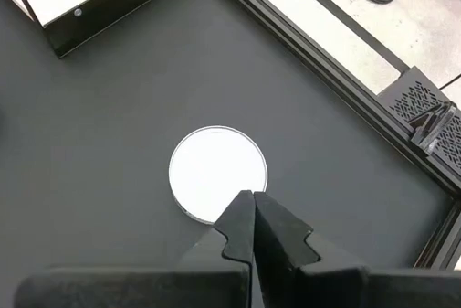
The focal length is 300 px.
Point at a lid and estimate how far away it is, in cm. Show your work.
Location: (218, 168)
Edges: (174, 195), (255, 144)
Apparent size = √((255 - 174)² + (195 - 144)²) = 96 px
Real size ≈ 8.4 cm
Depth = focal length × real size / apparent size = 300 × 8.4 / 96 = 26.2 cm
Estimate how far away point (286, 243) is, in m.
0.068
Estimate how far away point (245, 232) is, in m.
0.073
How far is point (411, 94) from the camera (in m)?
0.723
